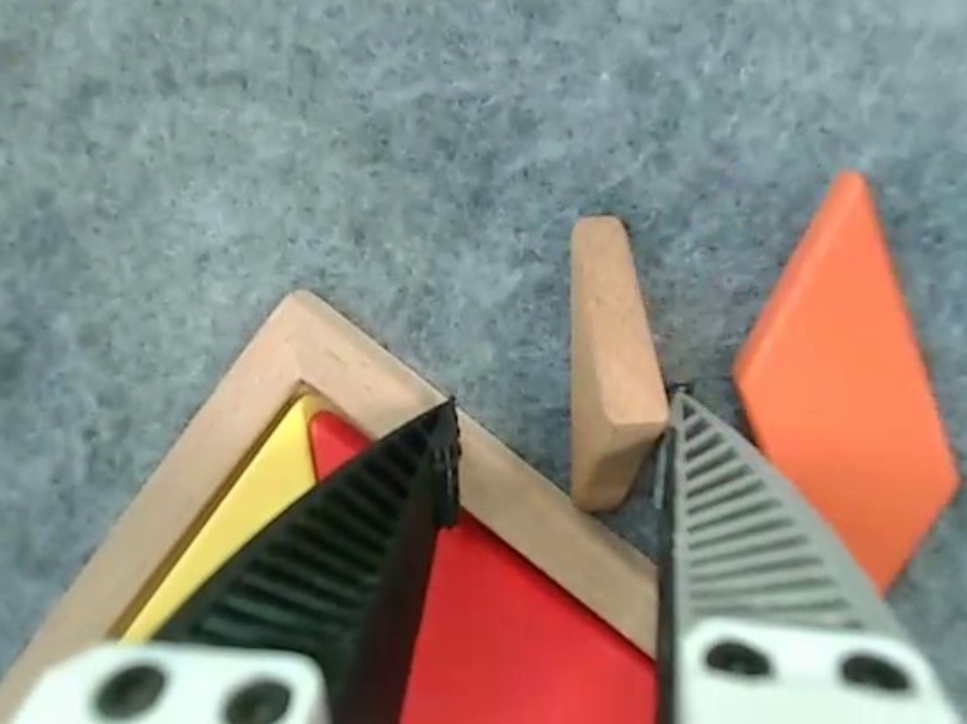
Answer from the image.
1. In this image, is the orange parallelogram @ x=845, y=365 narrower than 4.4 cm? Format: JSON
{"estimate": true}
2. real length of the orange parallelogram @ x=845, y=365 in cm? Format: JSON
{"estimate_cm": 5.0}
3. Depth estimate for the square wooden tray @ x=295, y=329, please. Report lengths in cm. Format: JSON
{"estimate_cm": 12.1}
